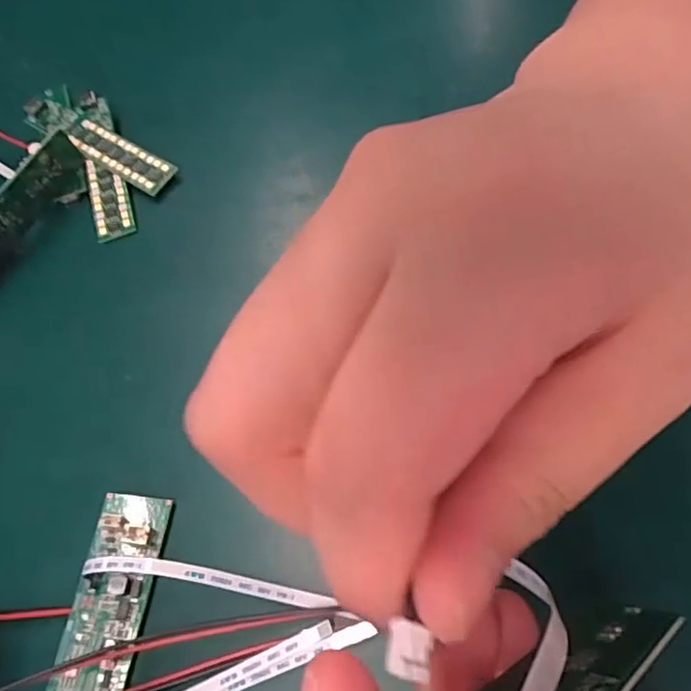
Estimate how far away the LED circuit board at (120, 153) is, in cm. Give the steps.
Opposite edges: (66, 128), (168, 184)
Physical size ≈ 5.3 cm
Apparent size = √((168 − 66)² + (184 − 128)²) = 116 px
Focal length ≈ 600 px
Depth = focal length × physical size ÷ apparent size = 600 × 5.3 ÷ 116 = 27.4 cm
